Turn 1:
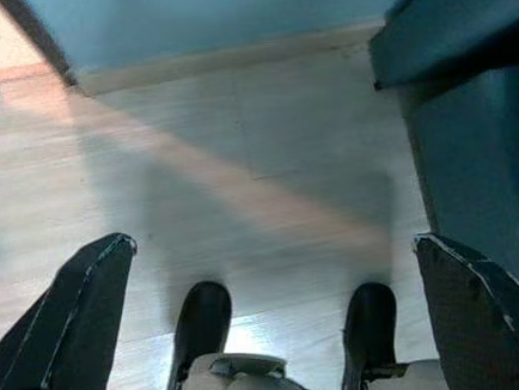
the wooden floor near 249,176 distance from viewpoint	69 centimetres
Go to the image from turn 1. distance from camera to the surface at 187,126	67 centimetres
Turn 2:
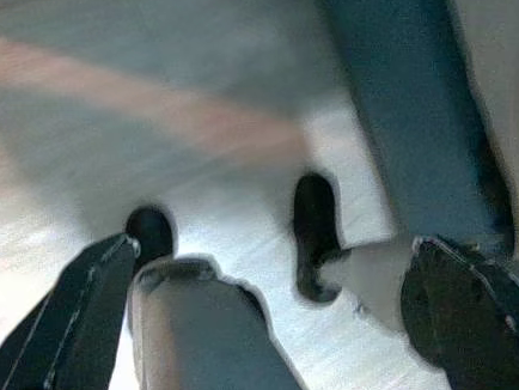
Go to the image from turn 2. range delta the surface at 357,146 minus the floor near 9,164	16 centimetres
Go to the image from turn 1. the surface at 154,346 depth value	67 centimetres
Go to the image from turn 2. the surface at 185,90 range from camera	63 centimetres
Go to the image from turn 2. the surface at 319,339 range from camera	74 centimetres
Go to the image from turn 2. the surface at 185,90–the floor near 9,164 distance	23 centimetres
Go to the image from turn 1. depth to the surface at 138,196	67 centimetres
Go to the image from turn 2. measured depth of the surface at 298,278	71 centimetres
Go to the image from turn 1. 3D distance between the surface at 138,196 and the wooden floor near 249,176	16 centimetres
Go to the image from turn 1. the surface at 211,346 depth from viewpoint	63 centimetres
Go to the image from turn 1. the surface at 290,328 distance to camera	70 centimetres
